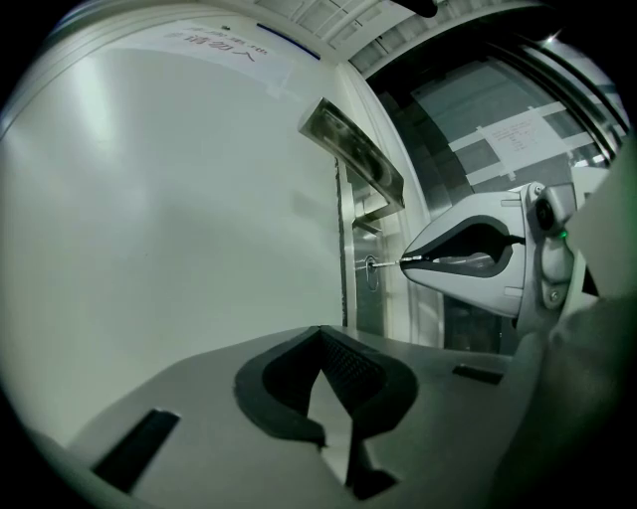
**Question:** I'd like the distance from the camera to the point at [398, 180]. Give it in cm. Digits only.
**Answer:** 11.9

**Question:** I'd like the distance from the camera to the point at [309, 197]. Give it in cm. Digits only.
**Answer:** 13.9

**Question:** I'd like the distance from the camera to the point at [347, 312]. Give it in cm. Digits only.
**Answer:** 13.8

